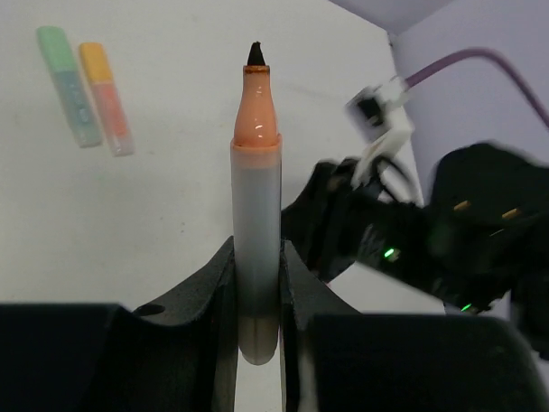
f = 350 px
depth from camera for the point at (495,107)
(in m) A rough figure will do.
Around 0.72 m.
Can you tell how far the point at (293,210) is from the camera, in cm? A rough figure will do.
Its depth is about 29 cm.
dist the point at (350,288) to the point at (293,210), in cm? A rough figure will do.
Around 33 cm, point to point.
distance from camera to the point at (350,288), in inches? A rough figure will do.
Somewhere near 22 in.
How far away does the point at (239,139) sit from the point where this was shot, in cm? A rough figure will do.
Its depth is about 9 cm.
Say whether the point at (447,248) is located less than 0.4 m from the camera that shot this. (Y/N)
Y
